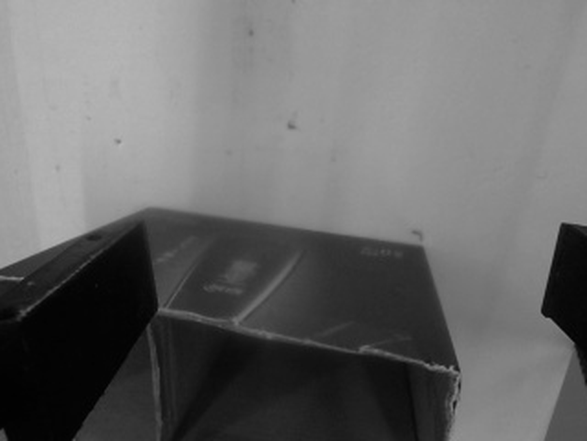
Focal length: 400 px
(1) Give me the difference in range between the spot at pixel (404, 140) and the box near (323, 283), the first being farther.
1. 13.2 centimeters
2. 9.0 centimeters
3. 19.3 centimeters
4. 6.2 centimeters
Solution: 4
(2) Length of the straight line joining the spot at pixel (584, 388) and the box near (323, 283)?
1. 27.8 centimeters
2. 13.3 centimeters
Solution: 1
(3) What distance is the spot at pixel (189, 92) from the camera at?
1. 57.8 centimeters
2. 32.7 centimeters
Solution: 2
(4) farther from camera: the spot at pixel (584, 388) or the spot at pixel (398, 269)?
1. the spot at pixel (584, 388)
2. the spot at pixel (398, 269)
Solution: 1
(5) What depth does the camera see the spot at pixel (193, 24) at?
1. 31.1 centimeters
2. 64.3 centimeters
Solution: 1
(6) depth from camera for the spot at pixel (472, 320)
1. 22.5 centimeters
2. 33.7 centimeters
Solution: 2
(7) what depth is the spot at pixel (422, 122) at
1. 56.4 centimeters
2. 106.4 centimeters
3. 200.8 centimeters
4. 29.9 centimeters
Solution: 4
